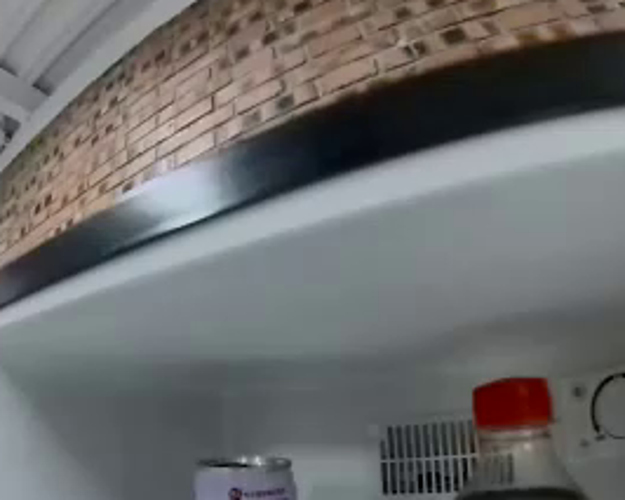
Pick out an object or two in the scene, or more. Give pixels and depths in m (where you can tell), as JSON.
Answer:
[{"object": "fridge", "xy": [426, 285], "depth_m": 0.096}, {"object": "bottle", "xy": [520, 473]}]

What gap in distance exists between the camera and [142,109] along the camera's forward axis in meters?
1.004

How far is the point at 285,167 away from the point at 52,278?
0.076 metres

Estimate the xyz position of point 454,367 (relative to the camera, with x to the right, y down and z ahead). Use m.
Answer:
(0.097, 0.073, 0.232)

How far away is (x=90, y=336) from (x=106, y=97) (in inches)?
54.08

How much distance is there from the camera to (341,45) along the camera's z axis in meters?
0.778

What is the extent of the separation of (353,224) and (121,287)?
57 millimetres

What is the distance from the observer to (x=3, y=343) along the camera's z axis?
0.100 metres

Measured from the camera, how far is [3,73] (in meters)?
1.387

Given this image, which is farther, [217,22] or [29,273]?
[217,22]

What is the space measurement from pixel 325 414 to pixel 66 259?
215 millimetres

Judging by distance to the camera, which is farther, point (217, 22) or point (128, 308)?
point (217, 22)

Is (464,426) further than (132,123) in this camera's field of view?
No

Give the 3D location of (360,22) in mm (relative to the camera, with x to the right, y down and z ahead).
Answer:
(131, -508, 786)

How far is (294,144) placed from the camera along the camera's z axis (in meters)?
0.075

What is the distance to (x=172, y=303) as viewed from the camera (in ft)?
0.294

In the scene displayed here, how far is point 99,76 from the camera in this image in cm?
124.5

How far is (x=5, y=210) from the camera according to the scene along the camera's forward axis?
124.7cm
